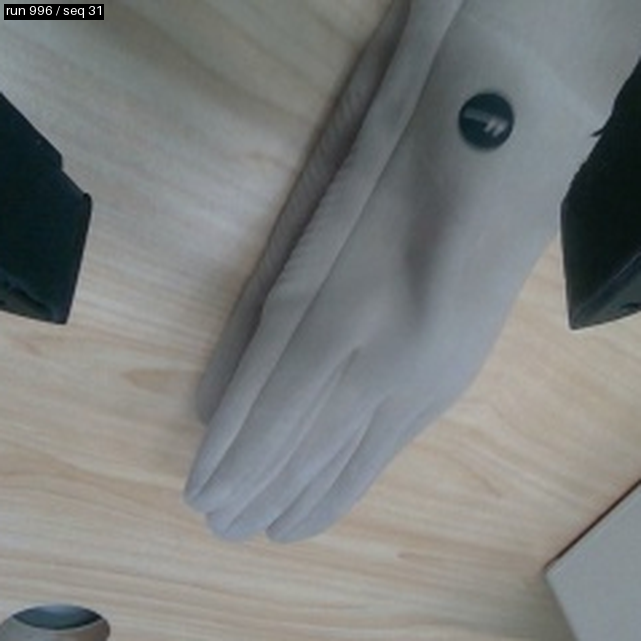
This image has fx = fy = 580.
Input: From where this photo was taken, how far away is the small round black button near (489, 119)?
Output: Roughly 162 mm
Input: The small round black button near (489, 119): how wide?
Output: Roughly 15 mm
